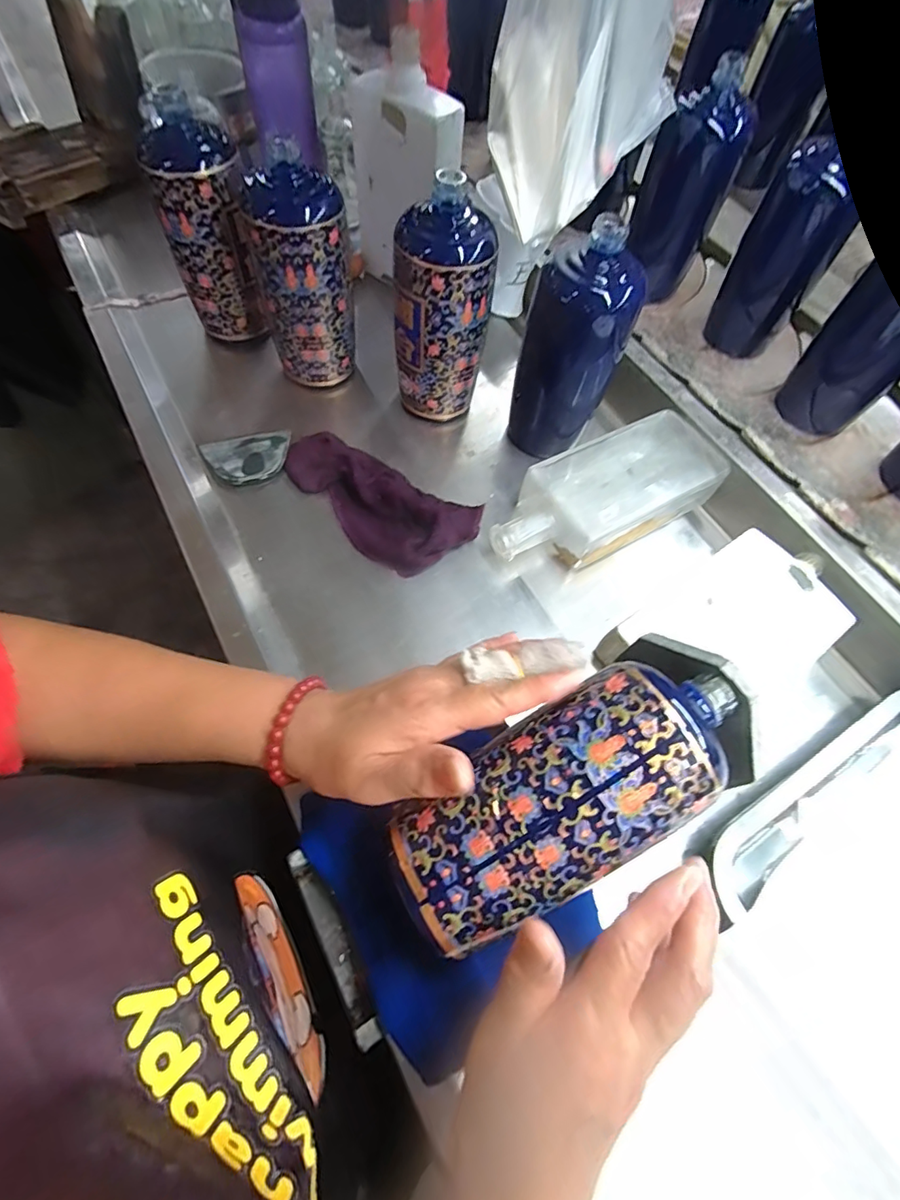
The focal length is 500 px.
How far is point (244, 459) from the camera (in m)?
0.455
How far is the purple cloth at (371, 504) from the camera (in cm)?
45.6
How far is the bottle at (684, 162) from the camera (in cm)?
51.4
